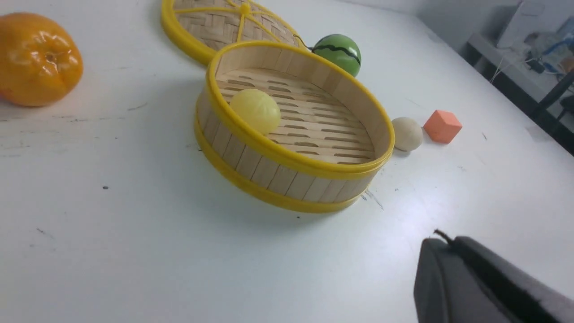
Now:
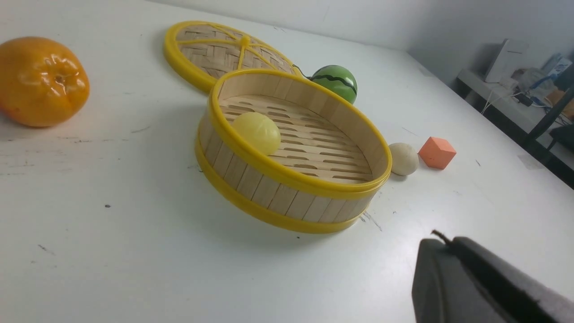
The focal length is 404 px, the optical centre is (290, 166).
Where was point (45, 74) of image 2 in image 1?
[35, 53]
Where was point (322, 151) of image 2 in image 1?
[323, 128]
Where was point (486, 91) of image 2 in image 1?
[497, 57]
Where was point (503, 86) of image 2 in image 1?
[515, 51]
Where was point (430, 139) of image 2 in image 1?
[436, 112]
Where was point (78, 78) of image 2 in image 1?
[70, 55]
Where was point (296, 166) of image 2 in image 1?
[297, 144]
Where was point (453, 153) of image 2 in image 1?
[458, 127]
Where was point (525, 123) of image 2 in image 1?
[535, 91]
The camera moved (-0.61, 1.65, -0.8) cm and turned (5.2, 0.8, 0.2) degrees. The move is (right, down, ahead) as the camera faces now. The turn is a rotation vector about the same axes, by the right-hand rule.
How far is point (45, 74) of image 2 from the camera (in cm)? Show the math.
Same point in image 1: (35, 53)
Lens distortion: small
With the camera's turn undone = (35, 53) rotated by (-5.2, -0.8, -0.2) degrees = (32, 92)
Parallax in y = 92 - 74 = 18 px
Pixels from centre = 92 - 166 = -74 px
Depth = (focal length × move down - pixels from centre × move ahead) / parallax = (404 × 1.65 - (-74) × (-0.8)) / 18 = (666.6 - 59.2) / 18 = 607.4 / 18 = 33.7 cm
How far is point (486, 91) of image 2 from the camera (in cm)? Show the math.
Same point in image 1: (497, 57)
Lens distortion: small
With the camera's turn undone = (497, 57) rotated by (-5.2, -0.8, -0.2) degrees = (486, 95)
Parallax in y = 95 - 91 = 4 px, too small to triangulate
Estimated depth ≈ 117.2 cm
